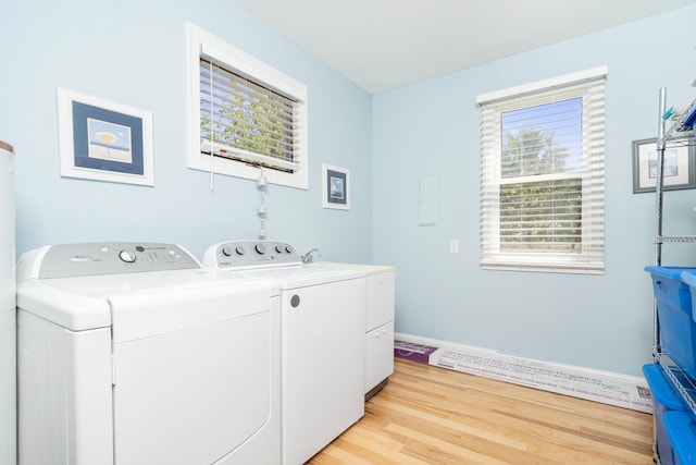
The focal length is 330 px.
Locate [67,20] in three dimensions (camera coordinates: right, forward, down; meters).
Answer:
(-1.12, 1.31, -0.85)

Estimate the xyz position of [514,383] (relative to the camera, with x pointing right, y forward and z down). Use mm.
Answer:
(1133, 2221, 1026)

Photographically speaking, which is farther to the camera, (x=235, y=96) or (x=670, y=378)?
(x=235, y=96)

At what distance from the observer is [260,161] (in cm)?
208

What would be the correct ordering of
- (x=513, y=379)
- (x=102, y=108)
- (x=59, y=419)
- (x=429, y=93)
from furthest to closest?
1. (x=429, y=93)
2. (x=513, y=379)
3. (x=102, y=108)
4. (x=59, y=419)

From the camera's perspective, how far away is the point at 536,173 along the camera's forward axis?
2.47m

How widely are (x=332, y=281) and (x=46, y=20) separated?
1.53m

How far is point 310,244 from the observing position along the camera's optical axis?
8.08 feet

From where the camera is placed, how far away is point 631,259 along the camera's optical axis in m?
2.13

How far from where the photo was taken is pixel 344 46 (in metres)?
2.38

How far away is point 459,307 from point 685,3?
2392 mm

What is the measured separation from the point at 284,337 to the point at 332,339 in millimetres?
322

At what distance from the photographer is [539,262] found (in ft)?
7.94

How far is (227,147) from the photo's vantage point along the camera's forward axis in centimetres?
187

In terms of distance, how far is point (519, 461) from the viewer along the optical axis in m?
1.46

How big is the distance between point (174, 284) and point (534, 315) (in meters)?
2.44

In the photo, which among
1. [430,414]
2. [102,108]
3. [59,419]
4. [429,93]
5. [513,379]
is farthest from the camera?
[429,93]

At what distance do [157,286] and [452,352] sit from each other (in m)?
2.40

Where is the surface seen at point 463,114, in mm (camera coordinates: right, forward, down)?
(963, 2721, -977)

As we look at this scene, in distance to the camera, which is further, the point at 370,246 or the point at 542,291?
the point at 370,246

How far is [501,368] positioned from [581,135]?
1.76 metres

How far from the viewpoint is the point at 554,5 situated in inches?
76.7

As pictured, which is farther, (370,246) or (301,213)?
(370,246)
